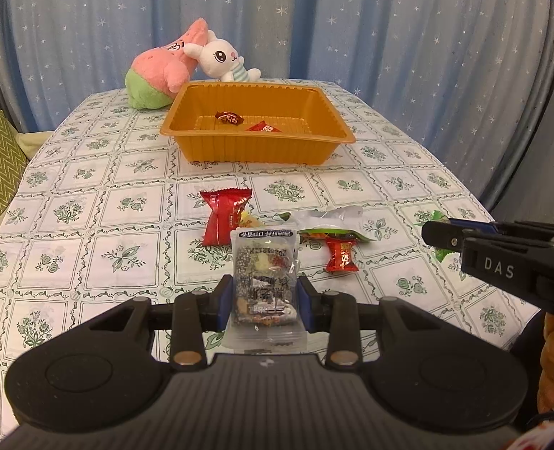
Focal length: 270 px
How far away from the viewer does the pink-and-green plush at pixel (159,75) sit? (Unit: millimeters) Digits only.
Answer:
433
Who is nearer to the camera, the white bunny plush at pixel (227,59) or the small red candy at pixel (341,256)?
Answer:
small red candy
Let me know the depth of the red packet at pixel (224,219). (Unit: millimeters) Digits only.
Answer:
252
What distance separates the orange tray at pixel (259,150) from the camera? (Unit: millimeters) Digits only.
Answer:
363
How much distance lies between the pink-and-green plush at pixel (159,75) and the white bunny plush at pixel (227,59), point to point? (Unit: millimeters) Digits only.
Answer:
155
